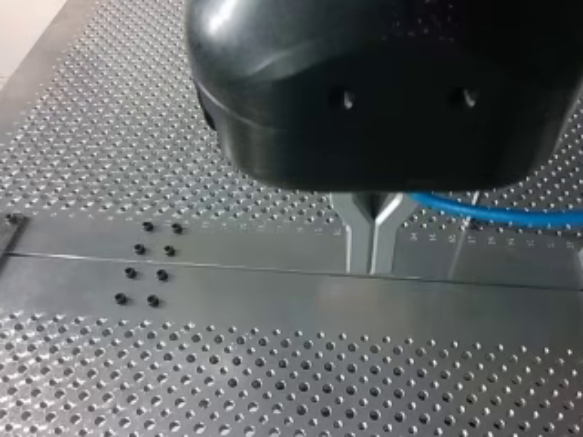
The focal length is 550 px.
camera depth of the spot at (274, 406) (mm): 456
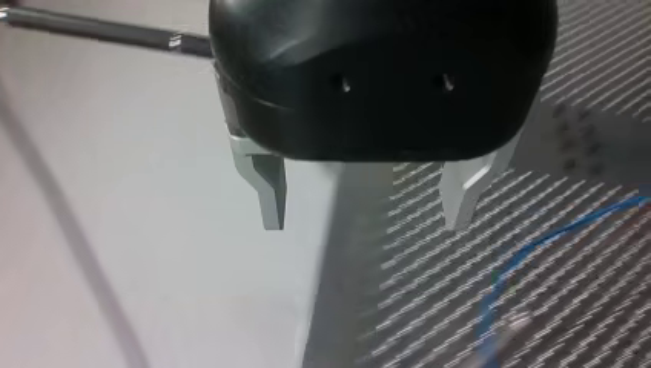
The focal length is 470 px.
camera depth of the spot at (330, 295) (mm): 410
